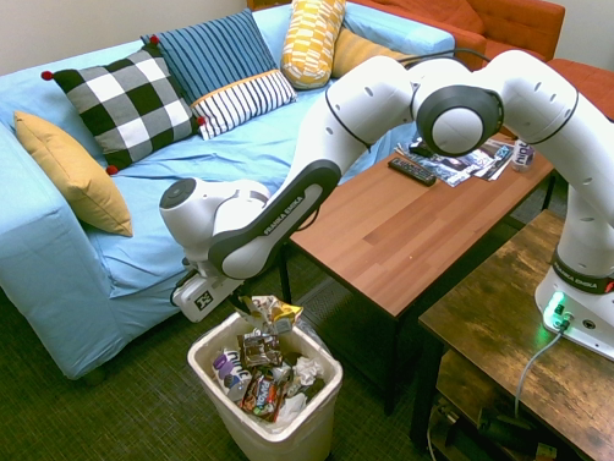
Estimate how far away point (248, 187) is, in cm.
83.0
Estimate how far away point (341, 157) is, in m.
0.734
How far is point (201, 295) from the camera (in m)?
0.889
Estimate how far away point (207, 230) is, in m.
0.816
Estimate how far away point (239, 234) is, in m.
0.736
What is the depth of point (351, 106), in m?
0.708
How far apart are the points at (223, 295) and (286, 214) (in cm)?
30.3
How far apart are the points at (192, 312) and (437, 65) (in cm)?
61.1
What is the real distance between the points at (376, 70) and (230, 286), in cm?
51.4
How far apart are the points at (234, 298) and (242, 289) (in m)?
0.024
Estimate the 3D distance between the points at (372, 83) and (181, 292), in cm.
50.9
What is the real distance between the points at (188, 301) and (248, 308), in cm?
16.3
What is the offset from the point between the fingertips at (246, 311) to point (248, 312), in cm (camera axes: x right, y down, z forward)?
0.8, -0.1, -1.1
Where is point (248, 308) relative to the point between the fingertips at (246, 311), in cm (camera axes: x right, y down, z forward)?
0.9, -0.9, -1.4
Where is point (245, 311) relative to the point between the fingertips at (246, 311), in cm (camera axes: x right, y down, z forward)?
0.3, -0.6, -2.0
